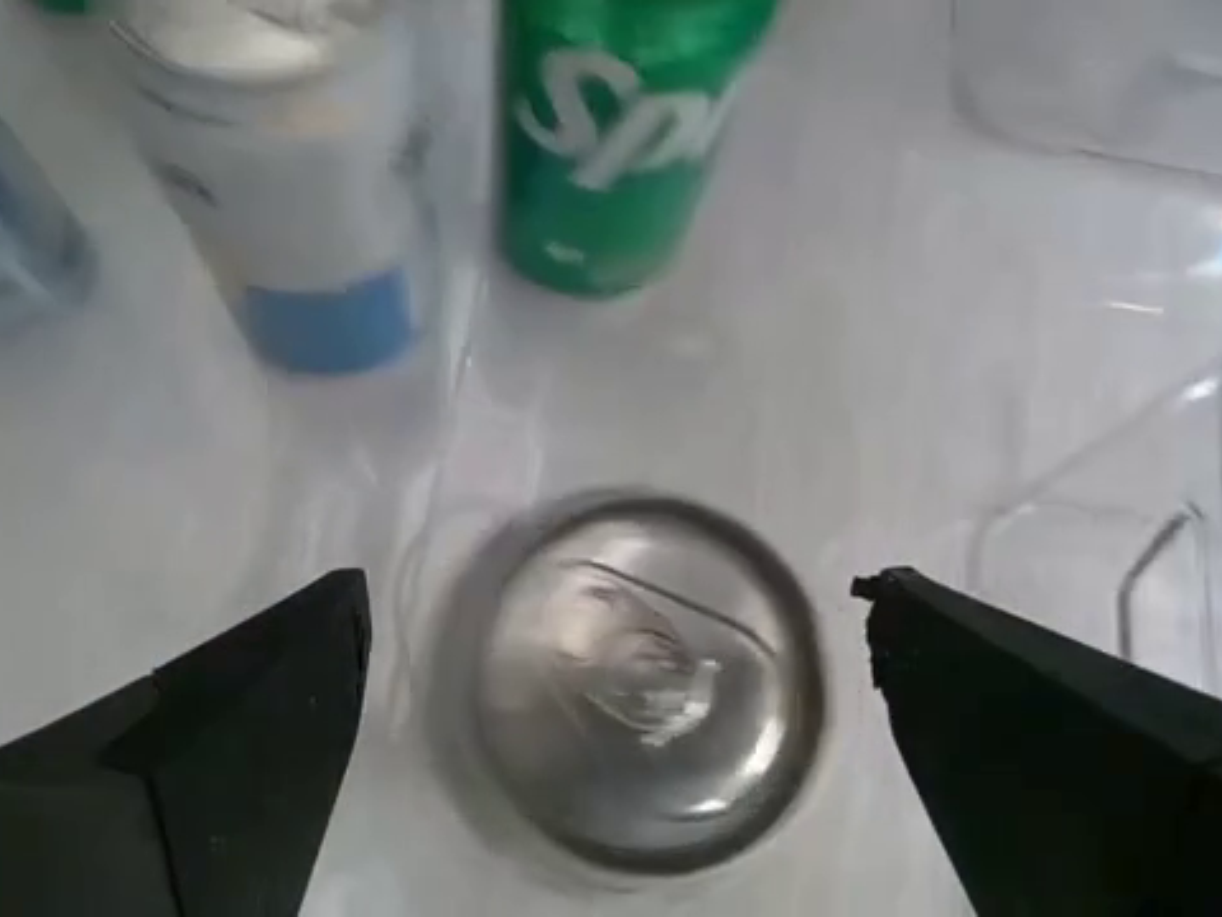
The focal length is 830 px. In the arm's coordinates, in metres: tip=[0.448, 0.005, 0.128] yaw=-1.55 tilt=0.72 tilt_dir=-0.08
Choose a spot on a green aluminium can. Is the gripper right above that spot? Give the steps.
Green aluminium can: pixel (619, 75)
Spot straight below the gripper: (537, 694)
Gap right in the image ~ 0.008 m
Gap up in the image ~ 0.118 m
Image right, in the arm's axes = (cos(yaw), sin(yaw)) = (cos(-1.55), sin(-1.55)) = (0.021, -1.000)
Image up, in the arm's axes = (-sin(yaw), cos(yaw)) = (1.000, 0.021)
Move = gap right * image right + gap up * image up = 0.008 * (0.021, -1.000) + 0.118 * (1.000, 0.021) = (0.118, -0.006) m
New position = tip + move = (0.448, 0.005) + (0.118, -0.006) = (0.566, -0.001) m
Distance to move = sqrt(0.118**2 + (-0.006)**2) = 0.118 m
Lined up (within 0.02 m)? 0.118 >= 0.02, so no
